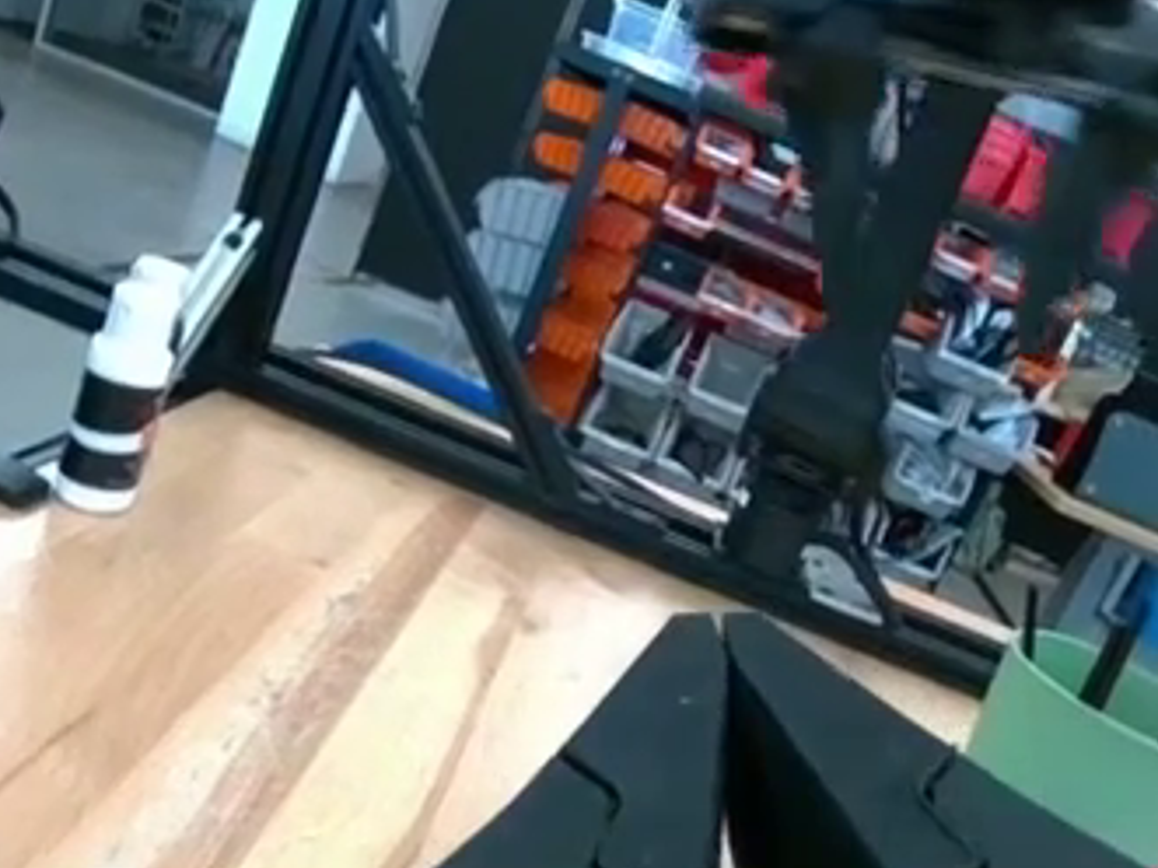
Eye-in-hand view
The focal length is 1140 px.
Q: What would you say the width of the small white-capped bottle at pixel (127, 355) is?
A: 0.03 meters.
Q: For this image, determine the depth of the green cup.
A: 0.37 meters.
Q: Can u tell how long the small white-capped bottle at pixel (127, 355) is
A: 0.10 meters.
